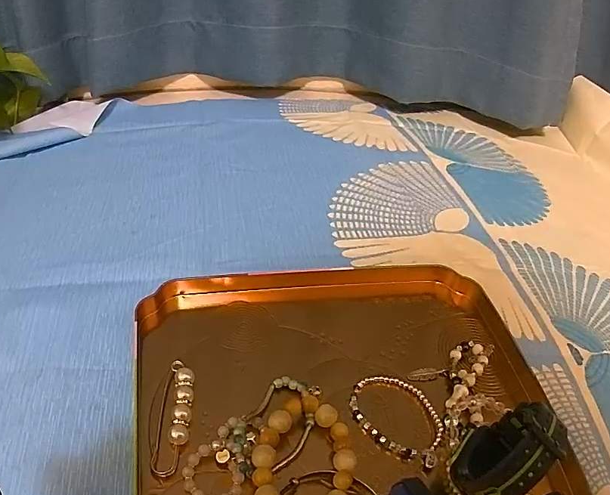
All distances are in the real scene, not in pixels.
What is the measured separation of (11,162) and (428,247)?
0.473 meters

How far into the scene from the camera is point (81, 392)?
248 mm

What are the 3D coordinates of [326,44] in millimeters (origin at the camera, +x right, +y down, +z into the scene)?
(46, -311, 667)

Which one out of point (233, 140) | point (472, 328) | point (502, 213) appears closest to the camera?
point (472, 328)

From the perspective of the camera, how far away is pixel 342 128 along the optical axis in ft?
1.976

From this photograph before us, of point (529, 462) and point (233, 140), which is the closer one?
point (529, 462)

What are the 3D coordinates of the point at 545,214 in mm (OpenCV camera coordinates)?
(285, -52, 499)

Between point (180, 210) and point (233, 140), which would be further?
point (233, 140)

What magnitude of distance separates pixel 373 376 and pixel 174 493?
0.463ft

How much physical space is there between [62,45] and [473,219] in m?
0.577

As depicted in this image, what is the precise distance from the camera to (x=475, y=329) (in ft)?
1.083

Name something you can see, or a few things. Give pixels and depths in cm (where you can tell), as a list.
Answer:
- chunky cream bead bracelet (304, 462)
- thin beaded bracelet (394, 421)
- copper tray (295, 282): 33.4 cm
- pearl pin (179, 409): 23.9 cm

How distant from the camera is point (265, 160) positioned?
507 millimetres

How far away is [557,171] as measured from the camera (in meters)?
0.616

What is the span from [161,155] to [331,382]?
0.345m

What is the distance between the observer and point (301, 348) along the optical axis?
0.298 metres

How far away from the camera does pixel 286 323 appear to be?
31.3 cm

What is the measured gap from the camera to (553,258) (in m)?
0.426
